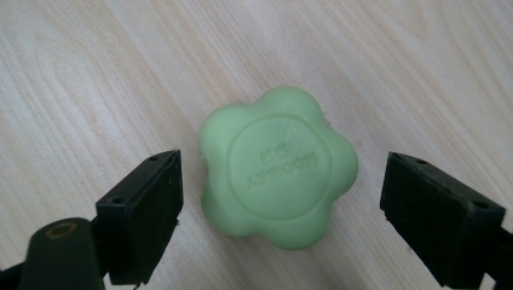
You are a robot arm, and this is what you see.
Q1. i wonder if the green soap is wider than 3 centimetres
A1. Yes.

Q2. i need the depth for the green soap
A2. About 10 centimetres.

